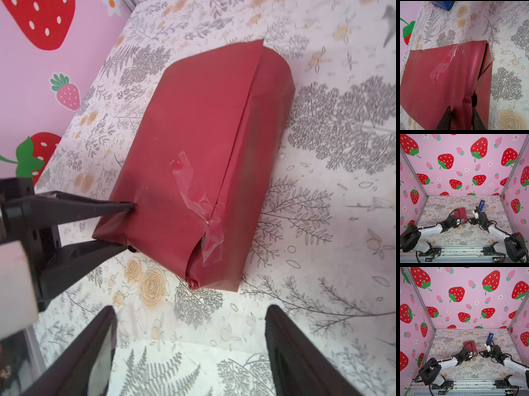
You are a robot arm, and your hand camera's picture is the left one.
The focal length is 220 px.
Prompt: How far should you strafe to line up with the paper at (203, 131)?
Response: 1.3 cm to the right.

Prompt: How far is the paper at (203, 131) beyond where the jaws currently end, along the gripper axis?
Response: 12.5 cm.

